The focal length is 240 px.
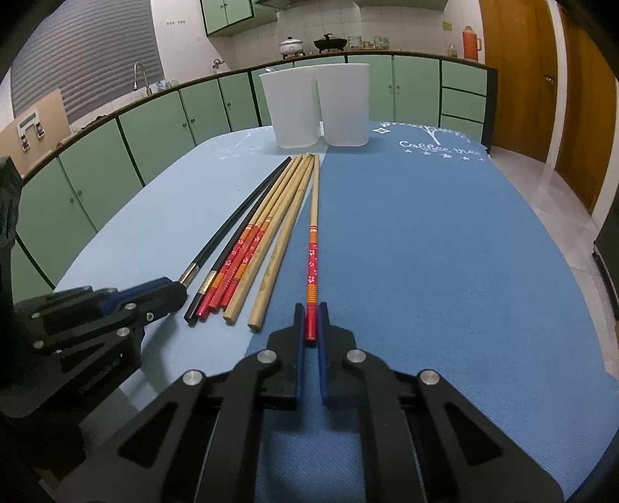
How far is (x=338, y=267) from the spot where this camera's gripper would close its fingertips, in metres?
0.040

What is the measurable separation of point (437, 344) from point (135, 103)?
170.1cm

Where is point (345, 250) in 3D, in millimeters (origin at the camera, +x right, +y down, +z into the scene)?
(24, -2, 163)

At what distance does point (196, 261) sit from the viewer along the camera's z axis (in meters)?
0.172

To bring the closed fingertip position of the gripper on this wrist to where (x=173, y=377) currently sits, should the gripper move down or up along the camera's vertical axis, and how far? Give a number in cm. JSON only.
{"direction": "down", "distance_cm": 3.5}

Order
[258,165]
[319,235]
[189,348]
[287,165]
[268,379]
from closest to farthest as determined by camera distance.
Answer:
1. [268,379]
2. [189,348]
3. [319,235]
4. [287,165]
5. [258,165]

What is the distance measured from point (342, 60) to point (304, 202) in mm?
1911

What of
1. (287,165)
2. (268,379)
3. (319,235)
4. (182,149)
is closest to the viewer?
(268,379)

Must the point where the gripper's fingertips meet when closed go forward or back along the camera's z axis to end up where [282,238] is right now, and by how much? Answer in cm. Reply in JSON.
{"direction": "forward", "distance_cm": 4.4}

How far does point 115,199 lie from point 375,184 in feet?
4.916

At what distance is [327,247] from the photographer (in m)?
0.168

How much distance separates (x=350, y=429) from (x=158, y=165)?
5.525 feet

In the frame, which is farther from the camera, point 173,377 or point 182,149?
point 182,149

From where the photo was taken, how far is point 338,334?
93 mm

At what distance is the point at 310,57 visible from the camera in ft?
4.810

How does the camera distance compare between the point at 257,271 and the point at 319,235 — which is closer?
the point at 257,271

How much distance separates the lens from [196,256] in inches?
6.94

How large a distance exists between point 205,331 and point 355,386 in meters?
0.099

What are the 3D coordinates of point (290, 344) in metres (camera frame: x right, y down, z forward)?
(-0.008, 0.038, 0.093)

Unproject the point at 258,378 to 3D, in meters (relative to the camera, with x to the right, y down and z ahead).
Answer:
(-0.018, 0.042, 0.071)

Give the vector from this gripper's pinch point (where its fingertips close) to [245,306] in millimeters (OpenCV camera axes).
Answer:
(-41, -4, 10)

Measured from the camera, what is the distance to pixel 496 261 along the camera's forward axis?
0.135m

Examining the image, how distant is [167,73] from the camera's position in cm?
140.0

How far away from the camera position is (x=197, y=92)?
4.300ft

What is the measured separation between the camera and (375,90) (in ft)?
4.904
